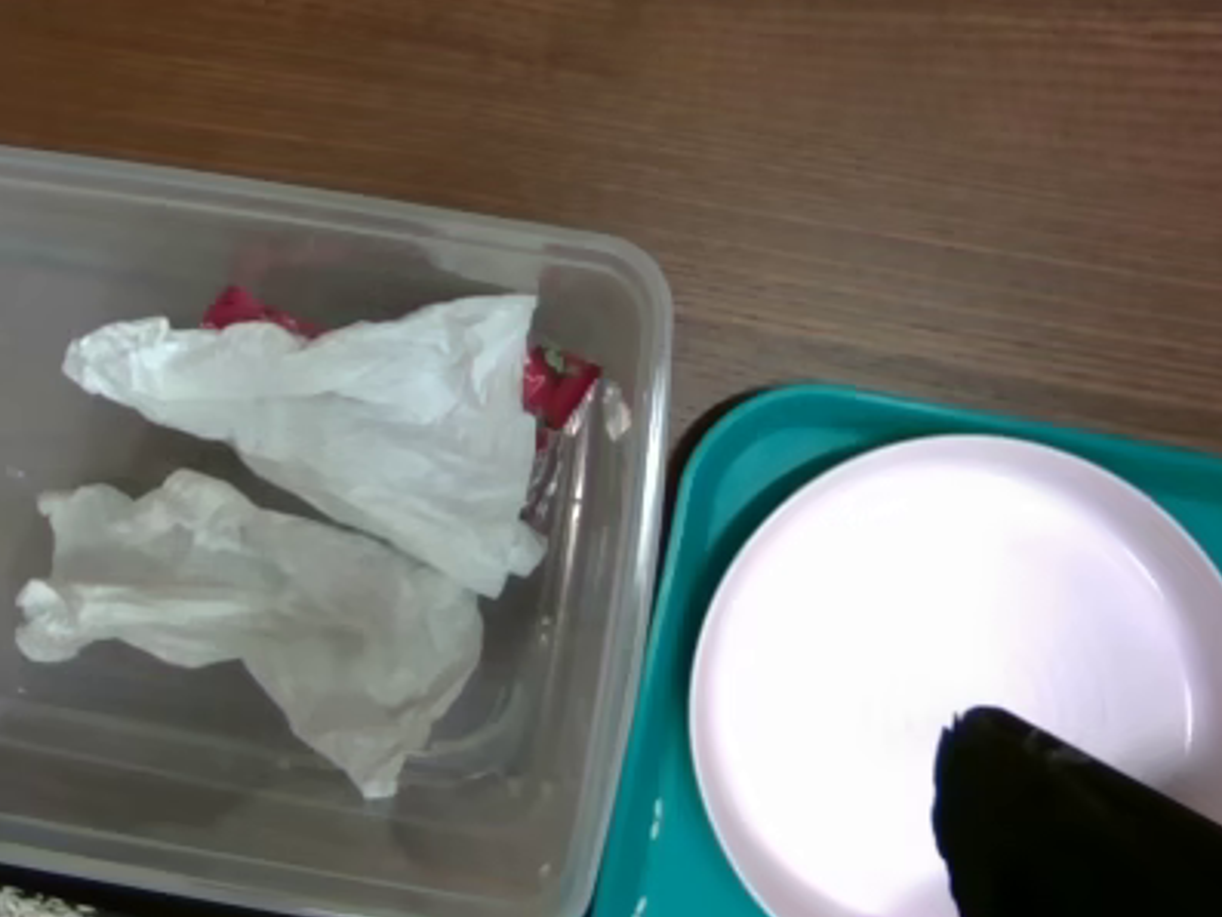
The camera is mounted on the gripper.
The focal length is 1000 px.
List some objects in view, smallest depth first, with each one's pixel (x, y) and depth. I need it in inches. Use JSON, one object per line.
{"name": "crumpled white tissue", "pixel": [414, 432], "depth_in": 12.6}
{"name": "crumpled white tissue", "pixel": [361, 644], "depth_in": 13.0}
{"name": "red candy wrapper", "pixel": [558, 383], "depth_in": 13.2}

